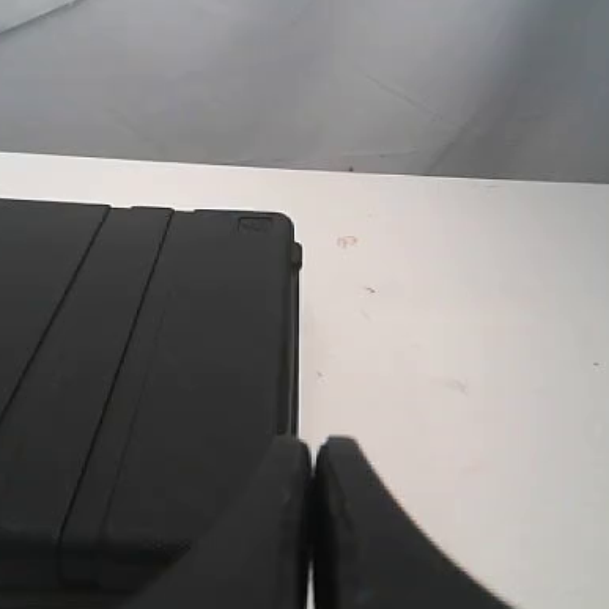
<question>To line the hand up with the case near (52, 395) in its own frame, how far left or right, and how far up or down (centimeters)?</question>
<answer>The gripper should go 10.3 cm left and 7.0 cm down.</answer>
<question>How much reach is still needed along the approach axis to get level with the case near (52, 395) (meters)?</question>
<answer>The case near (52, 395) is 0.191 m ahead.</answer>
